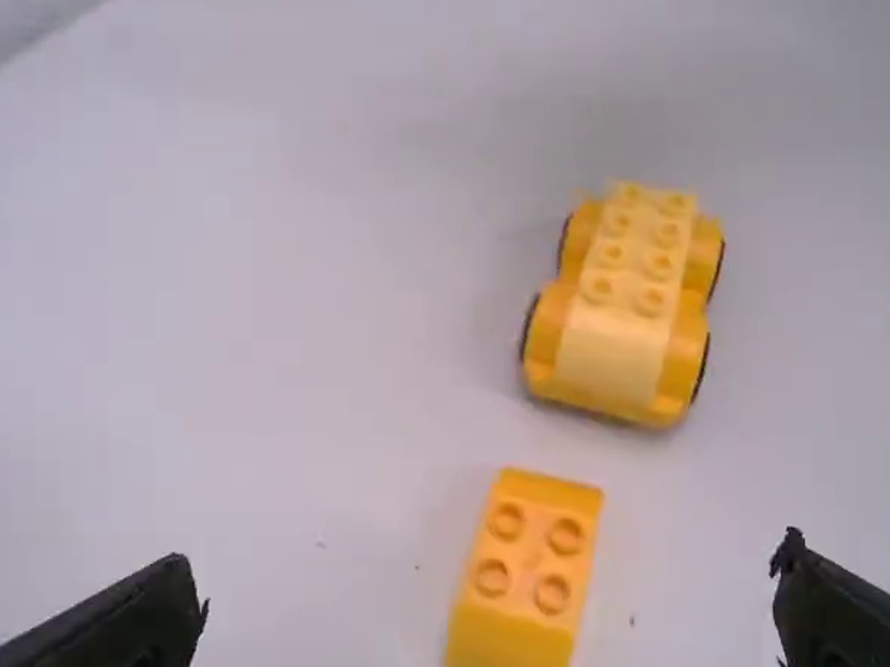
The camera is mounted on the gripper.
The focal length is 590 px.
Distance from the fingertips to the small yellow block at pixel column 525, row 584: six centimetres.
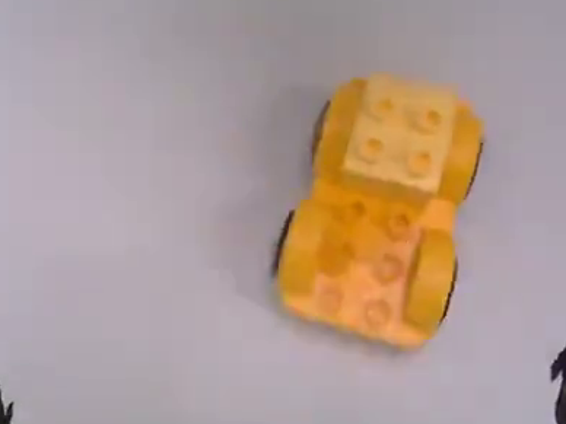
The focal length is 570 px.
Distance from the fingertips to the yellow car at pixel column 390, row 220: eleven centimetres.
